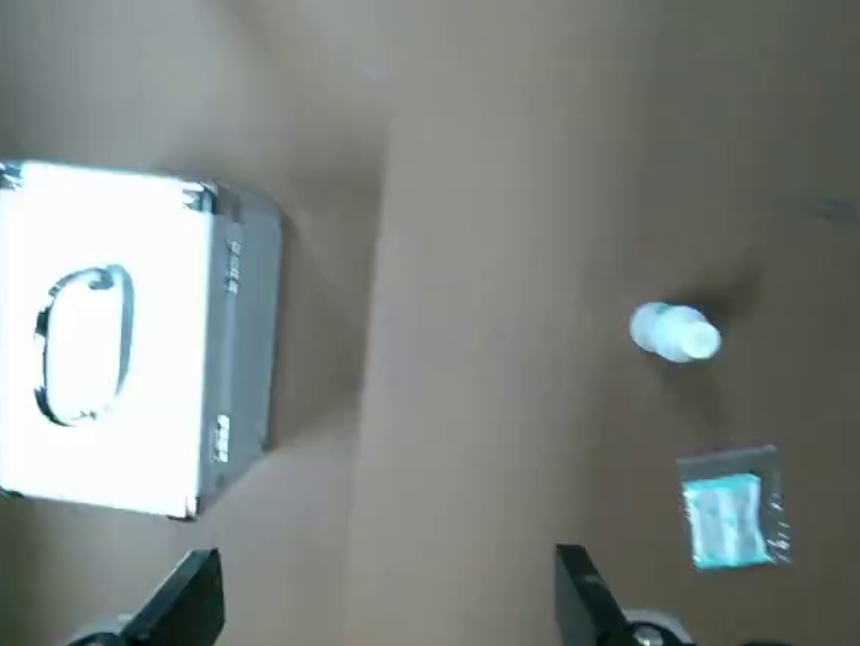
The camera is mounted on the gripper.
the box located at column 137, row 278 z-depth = 0.393 m
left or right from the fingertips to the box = left
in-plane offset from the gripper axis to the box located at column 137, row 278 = left: 0.192 m; up: 0.079 m
